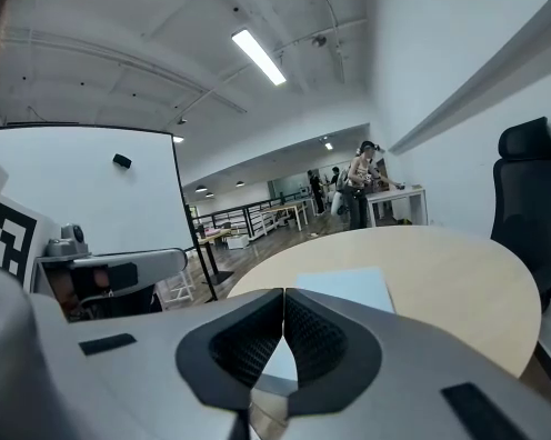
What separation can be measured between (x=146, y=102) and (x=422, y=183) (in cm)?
522.8

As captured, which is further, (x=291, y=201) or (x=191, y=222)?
(x=291, y=201)

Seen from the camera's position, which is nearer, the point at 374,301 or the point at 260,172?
the point at 374,301

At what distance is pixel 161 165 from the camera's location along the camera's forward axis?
1026 millimetres

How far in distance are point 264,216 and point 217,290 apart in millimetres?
3223

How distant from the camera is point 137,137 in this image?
2.840 ft

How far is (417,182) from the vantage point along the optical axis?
1930mm

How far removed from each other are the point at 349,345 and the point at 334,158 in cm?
530.3

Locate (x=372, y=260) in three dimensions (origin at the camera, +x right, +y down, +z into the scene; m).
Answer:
(0.360, 0.156, 0.563)

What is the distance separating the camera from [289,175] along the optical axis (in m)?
5.056

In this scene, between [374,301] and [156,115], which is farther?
[156,115]

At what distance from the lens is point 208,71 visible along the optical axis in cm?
220.5

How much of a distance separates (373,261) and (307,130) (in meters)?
3.468

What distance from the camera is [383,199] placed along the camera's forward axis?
78.03 inches

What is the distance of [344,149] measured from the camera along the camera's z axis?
4550 mm

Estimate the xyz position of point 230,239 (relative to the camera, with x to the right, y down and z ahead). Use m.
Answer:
(-1.157, 0.505, 4.243)

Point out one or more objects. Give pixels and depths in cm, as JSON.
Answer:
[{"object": "folder", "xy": [347, 289], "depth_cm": 36.3}]

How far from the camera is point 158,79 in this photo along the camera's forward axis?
2105mm
